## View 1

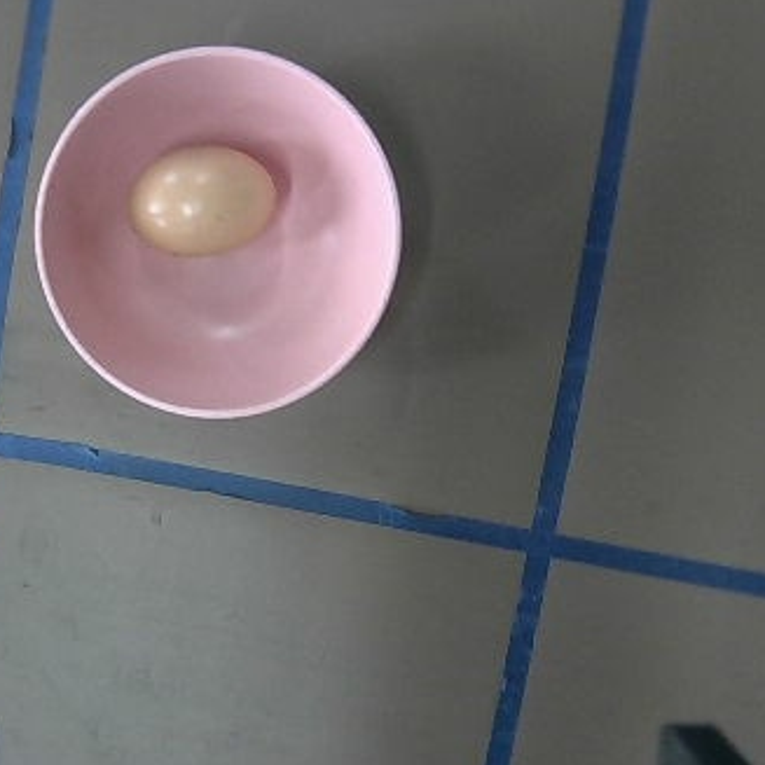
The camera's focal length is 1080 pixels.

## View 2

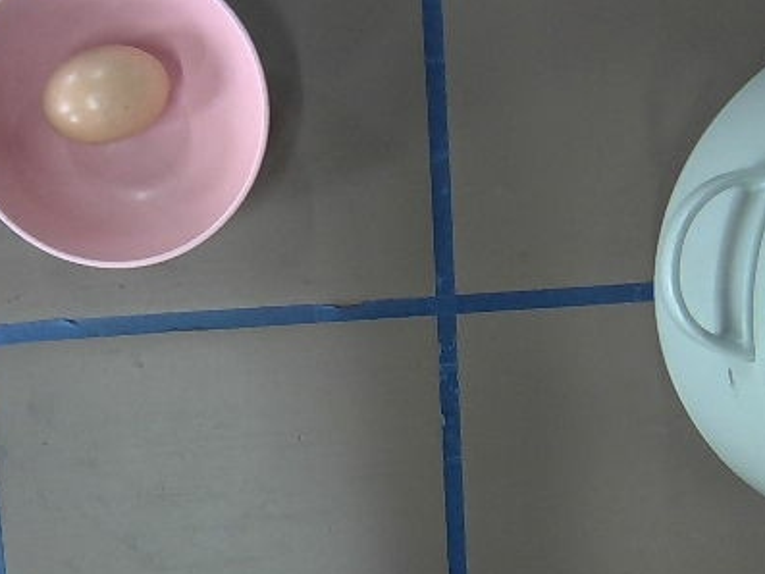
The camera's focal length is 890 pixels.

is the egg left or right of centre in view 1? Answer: Left
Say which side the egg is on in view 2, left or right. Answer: Left
